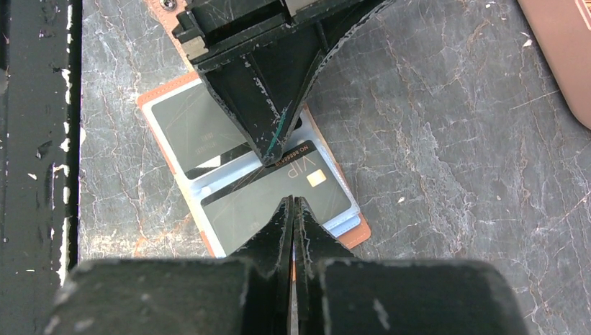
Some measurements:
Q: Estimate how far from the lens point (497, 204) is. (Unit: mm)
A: 229
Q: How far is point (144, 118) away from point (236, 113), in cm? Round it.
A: 8
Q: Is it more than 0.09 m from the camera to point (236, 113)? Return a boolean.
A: True
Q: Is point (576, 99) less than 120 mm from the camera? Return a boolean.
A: False
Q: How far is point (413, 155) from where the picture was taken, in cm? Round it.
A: 23
